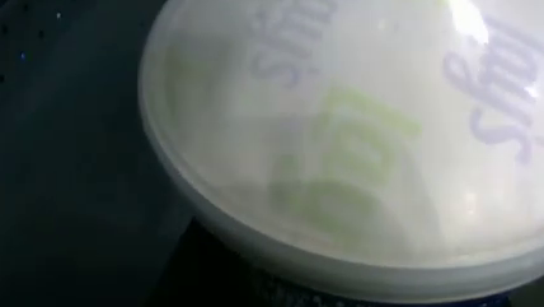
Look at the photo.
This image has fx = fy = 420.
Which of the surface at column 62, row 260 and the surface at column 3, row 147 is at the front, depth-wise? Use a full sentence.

Measured from the camera, the closer of the surface at column 62, row 260 and the surface at column 3, row 147 is the surface at column 62, row 260.

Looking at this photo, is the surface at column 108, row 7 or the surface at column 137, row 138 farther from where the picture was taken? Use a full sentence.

Of the two, the surface at column 108, row 7 and the surface at column 137, row 138, the farther is the surface at column 108, row 7.

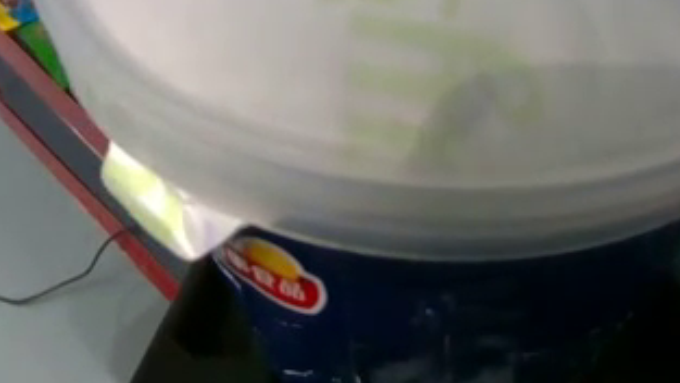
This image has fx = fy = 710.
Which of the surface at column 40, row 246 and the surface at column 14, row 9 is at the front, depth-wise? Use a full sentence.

Measured from the camera, the closer of the surface at column 40, row 246 and the surface at column 14, row 9 is the surface at column 14, row 9.

